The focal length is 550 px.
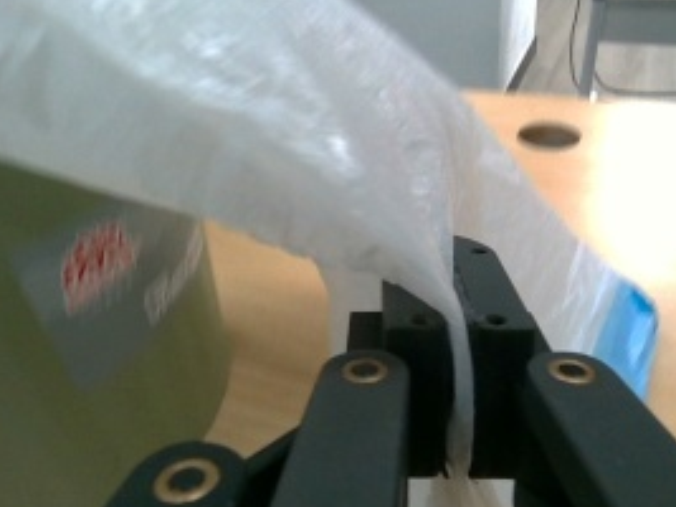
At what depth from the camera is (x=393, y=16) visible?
1.757m

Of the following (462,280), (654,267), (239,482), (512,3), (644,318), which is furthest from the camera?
(512,3)

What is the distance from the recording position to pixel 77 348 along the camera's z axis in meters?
0.169

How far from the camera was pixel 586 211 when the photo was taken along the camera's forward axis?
0.340m

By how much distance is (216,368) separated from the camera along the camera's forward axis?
24.6 cm

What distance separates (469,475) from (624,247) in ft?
0.909

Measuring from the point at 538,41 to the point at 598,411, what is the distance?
2.735m

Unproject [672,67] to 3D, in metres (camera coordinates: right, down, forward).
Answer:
(1.329, -0.741, 2.063)

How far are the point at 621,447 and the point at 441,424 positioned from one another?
0.029 metres

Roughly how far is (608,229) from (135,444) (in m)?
0.278

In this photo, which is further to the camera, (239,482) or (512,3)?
(512,3)

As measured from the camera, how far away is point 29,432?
6.57 inches

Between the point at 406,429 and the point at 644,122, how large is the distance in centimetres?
46.0

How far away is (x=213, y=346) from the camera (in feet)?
0.794

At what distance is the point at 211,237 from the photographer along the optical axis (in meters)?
0.369

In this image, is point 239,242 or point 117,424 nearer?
point 117,424

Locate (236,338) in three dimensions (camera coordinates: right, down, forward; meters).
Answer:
(-0.051, 0.044, 0.290)

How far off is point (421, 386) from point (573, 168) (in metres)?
0.355

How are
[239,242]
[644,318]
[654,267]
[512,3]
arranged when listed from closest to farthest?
[644,318] → [654,267] → [239,242] → [512,3]

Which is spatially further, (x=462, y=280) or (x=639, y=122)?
(x=639, y=122)

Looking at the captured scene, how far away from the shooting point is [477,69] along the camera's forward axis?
176.4 centimetres

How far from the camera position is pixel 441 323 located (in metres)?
0.078

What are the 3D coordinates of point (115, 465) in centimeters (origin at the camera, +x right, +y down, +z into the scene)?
(-7.8, 7.4, 20.1)
